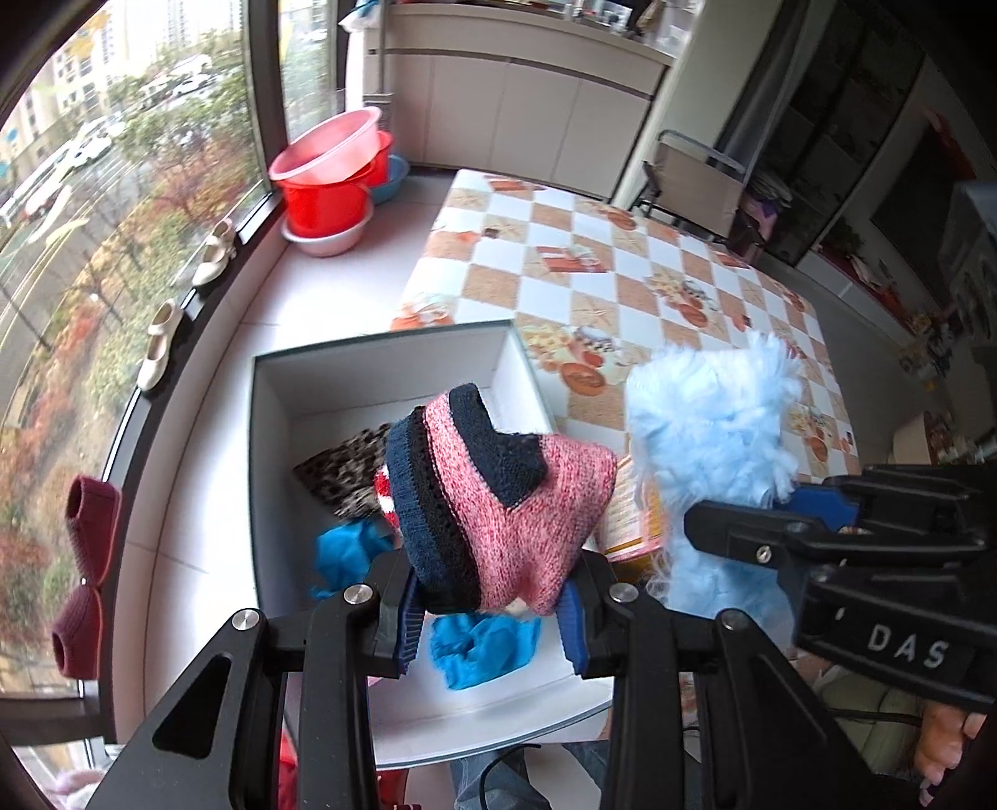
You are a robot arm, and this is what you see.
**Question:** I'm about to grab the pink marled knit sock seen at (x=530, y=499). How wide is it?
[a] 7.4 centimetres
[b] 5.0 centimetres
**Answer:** [b] 5.0 centimetres

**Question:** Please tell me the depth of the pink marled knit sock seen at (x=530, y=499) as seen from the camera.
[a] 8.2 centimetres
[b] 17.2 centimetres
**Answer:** [a] 8.2 centimetres

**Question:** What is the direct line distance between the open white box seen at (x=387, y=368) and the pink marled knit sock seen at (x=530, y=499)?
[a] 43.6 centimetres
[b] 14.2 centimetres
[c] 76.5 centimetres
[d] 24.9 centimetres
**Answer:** [d] 24.9 centimetres

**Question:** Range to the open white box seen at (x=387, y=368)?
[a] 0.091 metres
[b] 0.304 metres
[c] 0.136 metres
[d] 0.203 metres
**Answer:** [b] 0.304 metres

